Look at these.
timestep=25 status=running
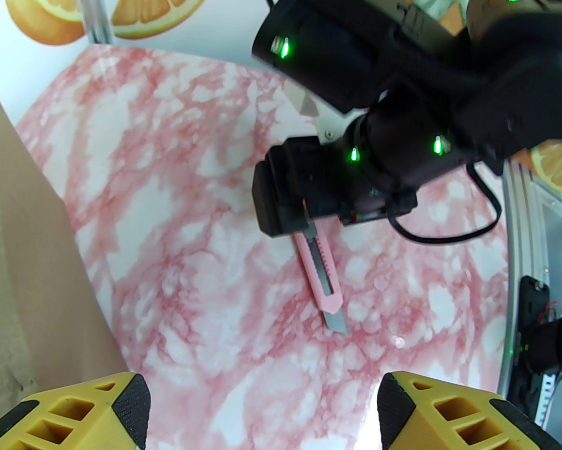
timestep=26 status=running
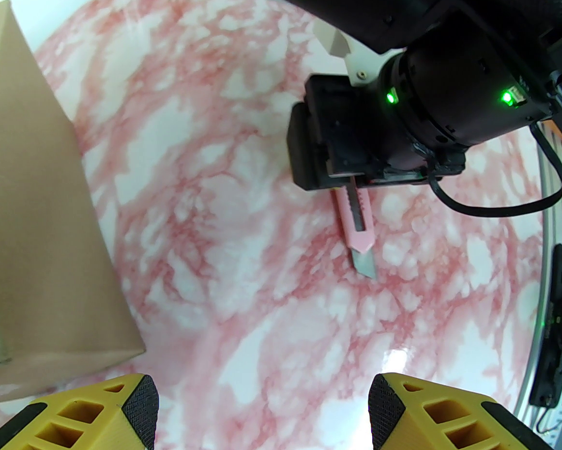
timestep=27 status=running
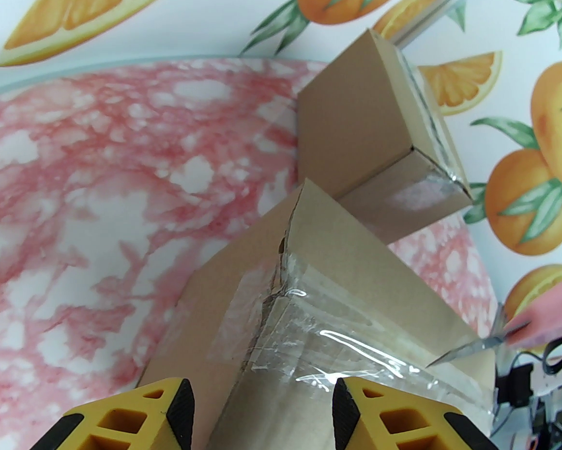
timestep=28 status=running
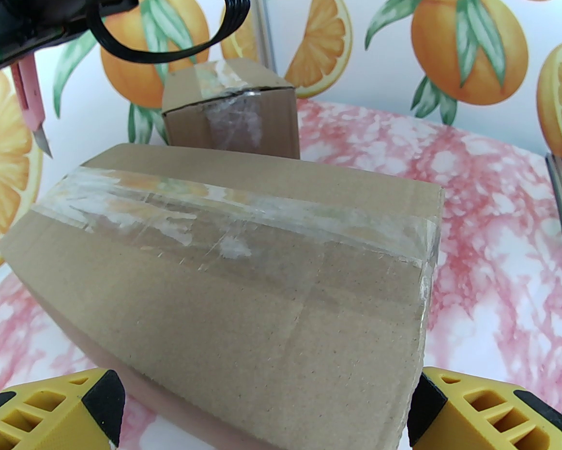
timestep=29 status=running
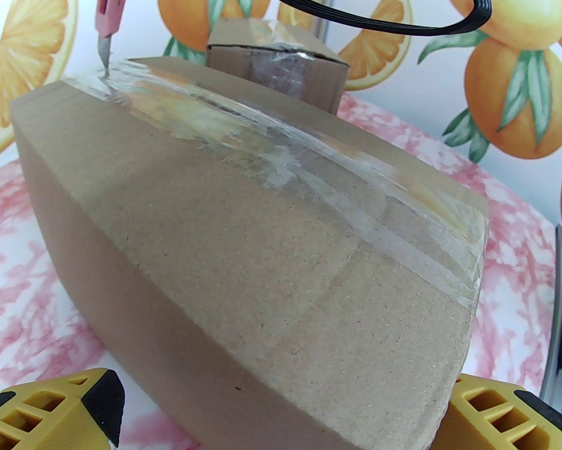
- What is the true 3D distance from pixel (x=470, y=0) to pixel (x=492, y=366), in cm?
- 66.2 centimetres
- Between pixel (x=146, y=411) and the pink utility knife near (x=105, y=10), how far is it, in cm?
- 24.7 centimetres
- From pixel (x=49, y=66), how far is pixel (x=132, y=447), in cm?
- 50.1 centimetres
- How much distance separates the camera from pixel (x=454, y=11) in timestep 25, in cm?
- 28.4 centimetres
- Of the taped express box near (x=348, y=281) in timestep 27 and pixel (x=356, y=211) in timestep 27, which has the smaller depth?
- the taped express box near (x=348, y=281) in timestep 27
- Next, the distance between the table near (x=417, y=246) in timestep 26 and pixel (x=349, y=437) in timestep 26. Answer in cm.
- 16.6 centimetres
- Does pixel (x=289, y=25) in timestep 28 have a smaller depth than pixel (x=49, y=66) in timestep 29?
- no
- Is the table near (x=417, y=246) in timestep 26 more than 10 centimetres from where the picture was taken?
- yes
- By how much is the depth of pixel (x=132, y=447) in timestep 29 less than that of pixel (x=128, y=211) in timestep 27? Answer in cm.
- 11.1 centimetres
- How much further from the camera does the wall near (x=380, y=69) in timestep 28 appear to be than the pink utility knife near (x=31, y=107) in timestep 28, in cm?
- 51.9 centimetres
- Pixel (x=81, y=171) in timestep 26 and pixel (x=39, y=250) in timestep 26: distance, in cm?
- 16.0 centimetres
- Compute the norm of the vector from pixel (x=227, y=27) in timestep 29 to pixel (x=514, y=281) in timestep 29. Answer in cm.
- 48.4 centimetres
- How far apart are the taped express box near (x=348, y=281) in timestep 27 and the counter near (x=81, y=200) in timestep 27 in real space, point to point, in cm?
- 23.0 centimetres
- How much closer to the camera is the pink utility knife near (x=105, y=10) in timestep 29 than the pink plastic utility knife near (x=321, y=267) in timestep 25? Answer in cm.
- 17.5 centimetres
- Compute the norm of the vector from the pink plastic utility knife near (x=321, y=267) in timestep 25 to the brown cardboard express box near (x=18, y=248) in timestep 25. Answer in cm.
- 24.4 centimetres
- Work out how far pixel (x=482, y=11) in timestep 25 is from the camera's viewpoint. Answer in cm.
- 8.9 centimetres
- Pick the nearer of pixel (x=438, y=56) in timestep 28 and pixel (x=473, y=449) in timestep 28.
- pixel (x=473, y=449) in timestep 28
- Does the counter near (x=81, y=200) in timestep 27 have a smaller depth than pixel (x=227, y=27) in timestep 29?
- yes
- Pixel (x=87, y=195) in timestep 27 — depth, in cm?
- 24.9 centimetres
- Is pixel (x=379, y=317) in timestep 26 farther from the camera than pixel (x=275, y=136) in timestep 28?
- no
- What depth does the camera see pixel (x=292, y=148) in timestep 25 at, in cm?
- 22.3 centimetres
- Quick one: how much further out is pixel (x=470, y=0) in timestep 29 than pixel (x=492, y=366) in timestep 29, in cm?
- 20.5 centimetres
